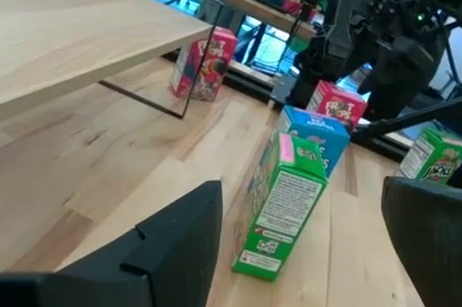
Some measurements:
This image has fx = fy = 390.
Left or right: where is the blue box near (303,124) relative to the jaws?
Right.

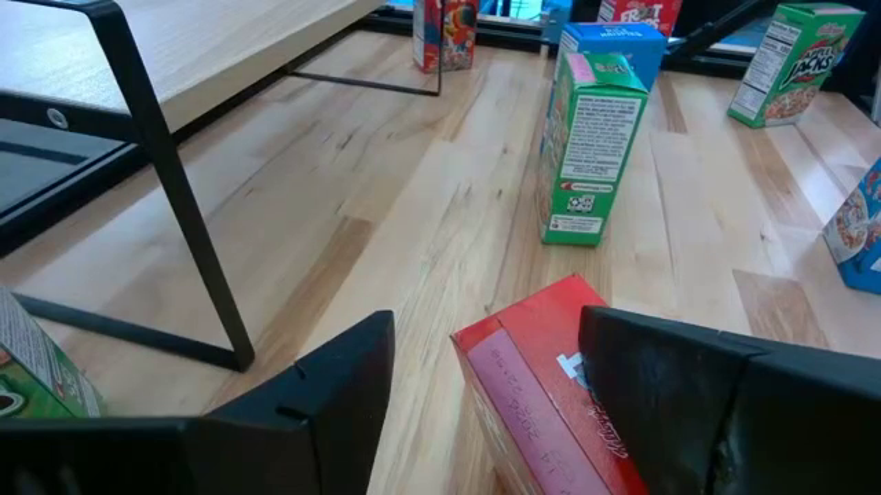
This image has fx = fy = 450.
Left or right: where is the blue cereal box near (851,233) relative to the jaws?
Right.

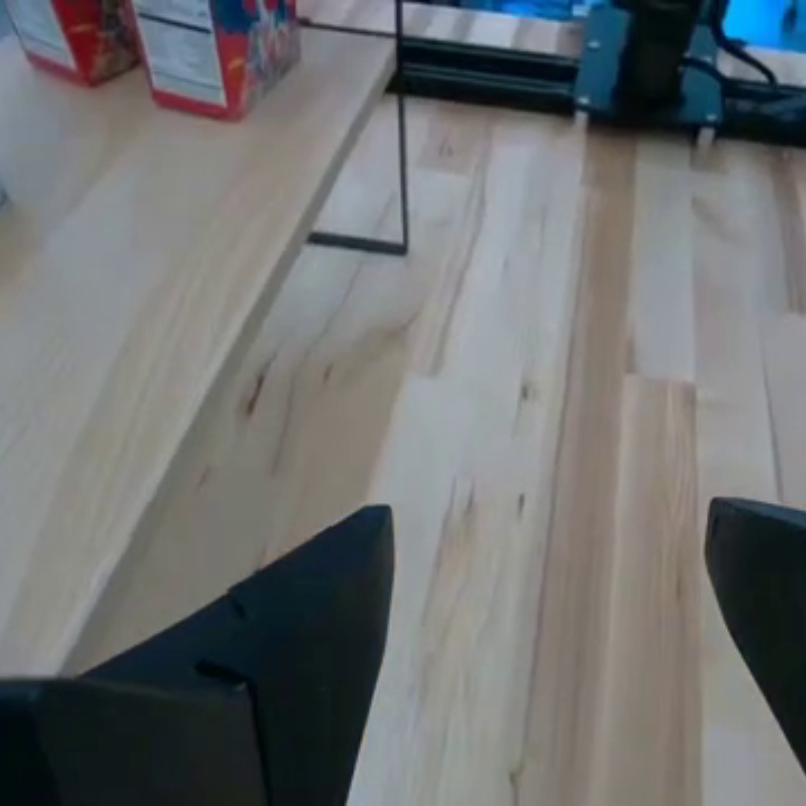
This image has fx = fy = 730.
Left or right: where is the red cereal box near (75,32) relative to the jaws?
Left.

